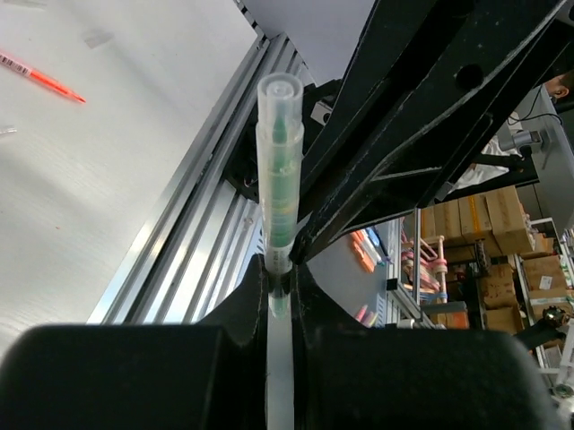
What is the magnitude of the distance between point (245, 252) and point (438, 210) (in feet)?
13.355

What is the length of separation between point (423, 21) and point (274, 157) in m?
0.068

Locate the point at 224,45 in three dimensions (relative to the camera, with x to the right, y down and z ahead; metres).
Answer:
(-0.098, -0.267, 0.535)

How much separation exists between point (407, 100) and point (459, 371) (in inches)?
3.90

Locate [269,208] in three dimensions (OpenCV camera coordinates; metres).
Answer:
(-0.006, -0.003, 0.114)

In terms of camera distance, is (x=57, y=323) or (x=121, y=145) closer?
(x=57, y=323)

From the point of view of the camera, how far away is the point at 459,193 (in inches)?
163.41

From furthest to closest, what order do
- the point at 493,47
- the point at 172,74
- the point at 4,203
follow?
the point at 172,74, the point at 4,203, the point at 493,47

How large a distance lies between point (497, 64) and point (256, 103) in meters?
0.475

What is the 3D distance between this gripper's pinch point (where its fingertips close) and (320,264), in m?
0.447

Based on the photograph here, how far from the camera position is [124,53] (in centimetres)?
37.9

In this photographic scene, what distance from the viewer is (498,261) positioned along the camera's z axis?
12.612ft

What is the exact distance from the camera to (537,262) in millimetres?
3668

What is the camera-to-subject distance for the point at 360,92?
0.121 metres

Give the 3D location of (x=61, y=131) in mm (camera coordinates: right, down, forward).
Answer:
(-200, -77, 305)

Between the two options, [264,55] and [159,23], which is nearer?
[159,23]

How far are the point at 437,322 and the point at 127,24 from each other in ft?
11.947

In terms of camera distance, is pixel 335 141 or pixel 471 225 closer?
pixel 335 141

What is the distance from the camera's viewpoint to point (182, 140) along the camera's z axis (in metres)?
0.417

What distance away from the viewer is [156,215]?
362mm

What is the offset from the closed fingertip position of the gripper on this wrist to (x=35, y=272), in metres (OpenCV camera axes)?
(-0.190, 0.022, 0.114)

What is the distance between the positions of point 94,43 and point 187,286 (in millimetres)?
268

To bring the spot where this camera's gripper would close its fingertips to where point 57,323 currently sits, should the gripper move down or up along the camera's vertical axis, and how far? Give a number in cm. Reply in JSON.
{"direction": "down", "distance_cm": 6.2}

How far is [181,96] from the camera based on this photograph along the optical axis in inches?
17.07

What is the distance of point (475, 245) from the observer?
11.398ft

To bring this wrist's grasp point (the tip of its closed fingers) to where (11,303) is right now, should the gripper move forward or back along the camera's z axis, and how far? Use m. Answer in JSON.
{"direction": "forward", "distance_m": 0.098}

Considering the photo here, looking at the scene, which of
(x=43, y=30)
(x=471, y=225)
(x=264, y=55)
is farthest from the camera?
(x=471, y=225)
